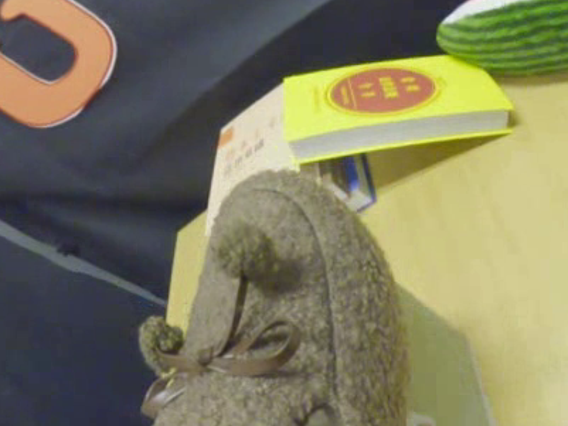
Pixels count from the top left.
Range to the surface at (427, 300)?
Maybe 0.454 metres.
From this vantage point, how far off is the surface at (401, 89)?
Looks like 0.552 metres.
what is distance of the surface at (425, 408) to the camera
The surface at (425, 408) sits about 0.239 metres away.
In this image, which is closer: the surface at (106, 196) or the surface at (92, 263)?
The surface at (106, 196).
